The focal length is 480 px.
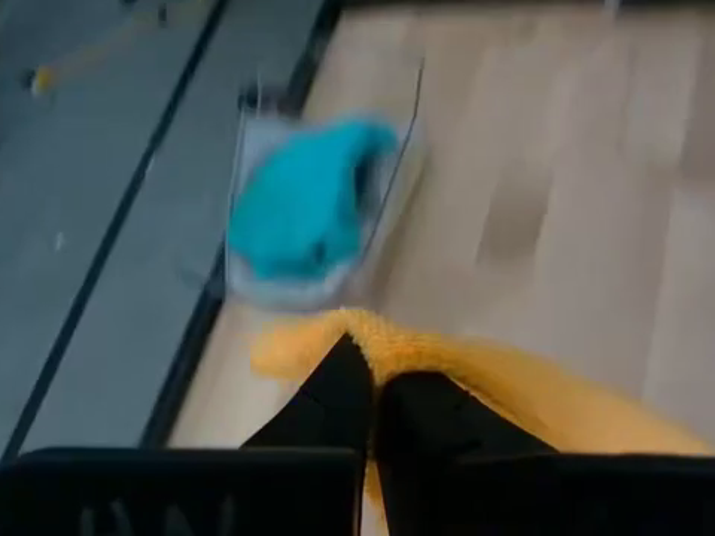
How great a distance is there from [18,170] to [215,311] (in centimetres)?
235.6

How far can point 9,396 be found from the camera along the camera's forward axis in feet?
5.591

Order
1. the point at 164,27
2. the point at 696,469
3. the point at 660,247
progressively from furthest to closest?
the point at 164,27 > the point at 660,247 > the point at 696,469

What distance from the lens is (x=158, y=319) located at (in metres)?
1.631

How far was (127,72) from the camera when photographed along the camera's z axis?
2.249 m

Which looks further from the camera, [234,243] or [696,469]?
[234,243]

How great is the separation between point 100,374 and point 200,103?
1154 millimetres

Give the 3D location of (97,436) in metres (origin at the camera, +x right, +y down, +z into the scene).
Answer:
(-0.860, 0.559, 1.523)

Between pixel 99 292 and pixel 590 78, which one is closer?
pixel 590 78

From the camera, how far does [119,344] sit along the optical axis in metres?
1.639

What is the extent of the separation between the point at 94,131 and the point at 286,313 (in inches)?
84.42

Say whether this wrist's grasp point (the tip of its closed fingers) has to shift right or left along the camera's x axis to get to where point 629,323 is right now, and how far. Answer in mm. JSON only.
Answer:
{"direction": "right", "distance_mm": 204}

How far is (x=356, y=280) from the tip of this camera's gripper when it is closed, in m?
0.313

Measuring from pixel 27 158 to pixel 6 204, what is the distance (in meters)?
0.254

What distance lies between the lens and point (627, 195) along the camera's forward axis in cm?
41.9

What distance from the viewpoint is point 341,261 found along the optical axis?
38.7cm

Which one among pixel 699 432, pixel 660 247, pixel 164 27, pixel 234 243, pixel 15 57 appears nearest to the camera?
pixel 699 432

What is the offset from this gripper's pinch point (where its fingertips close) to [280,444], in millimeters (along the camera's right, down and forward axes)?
(-12, 1, -52)

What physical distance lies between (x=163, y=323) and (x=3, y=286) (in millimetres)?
922

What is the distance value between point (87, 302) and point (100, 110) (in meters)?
0.998

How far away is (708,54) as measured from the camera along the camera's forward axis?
446 millimetres

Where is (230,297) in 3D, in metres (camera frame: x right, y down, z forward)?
(-0.135, 0.031, 0.501)

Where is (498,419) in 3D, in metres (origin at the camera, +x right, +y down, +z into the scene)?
(0.019, 0.021, 0.067)

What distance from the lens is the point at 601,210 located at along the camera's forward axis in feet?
1.382

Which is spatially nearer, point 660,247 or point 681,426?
point 681,426

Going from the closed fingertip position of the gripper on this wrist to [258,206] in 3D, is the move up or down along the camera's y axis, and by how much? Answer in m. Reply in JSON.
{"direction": "up", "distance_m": 0.076}

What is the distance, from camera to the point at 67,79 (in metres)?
2.392
